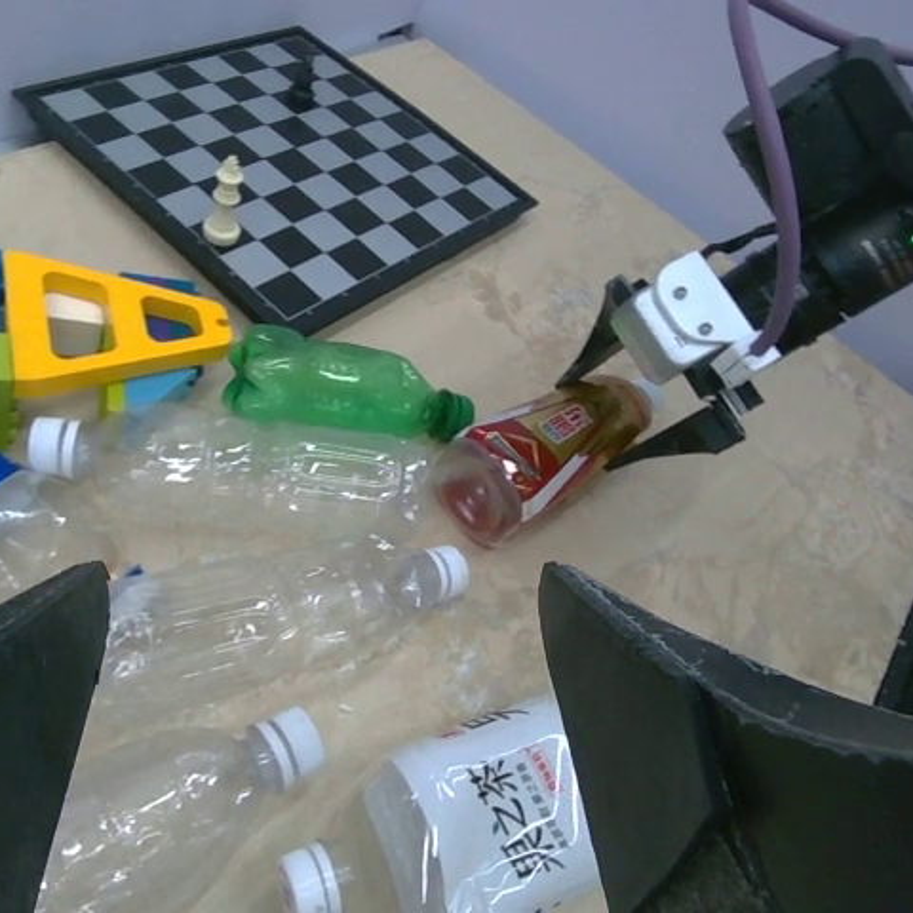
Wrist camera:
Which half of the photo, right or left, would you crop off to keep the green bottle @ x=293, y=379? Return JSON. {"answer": "right"}
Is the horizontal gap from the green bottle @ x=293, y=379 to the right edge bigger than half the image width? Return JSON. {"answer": "yes"}
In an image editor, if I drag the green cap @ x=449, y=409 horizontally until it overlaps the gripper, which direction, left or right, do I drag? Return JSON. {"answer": "left"}
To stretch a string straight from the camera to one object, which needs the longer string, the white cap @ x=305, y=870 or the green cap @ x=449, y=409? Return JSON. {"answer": "the green cap"}
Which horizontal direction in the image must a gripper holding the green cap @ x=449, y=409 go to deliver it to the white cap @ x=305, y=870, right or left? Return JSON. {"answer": "left"}
